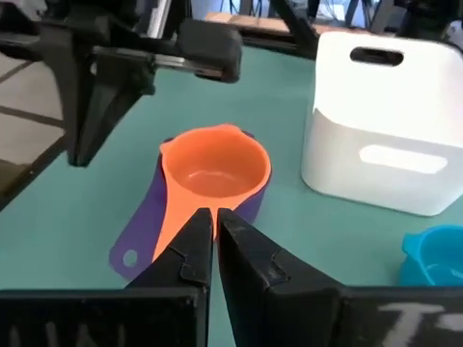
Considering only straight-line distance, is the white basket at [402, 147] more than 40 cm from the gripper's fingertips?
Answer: No
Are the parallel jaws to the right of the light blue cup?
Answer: No
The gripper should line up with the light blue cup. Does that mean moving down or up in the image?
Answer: down
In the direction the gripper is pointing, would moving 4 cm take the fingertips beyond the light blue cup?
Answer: No
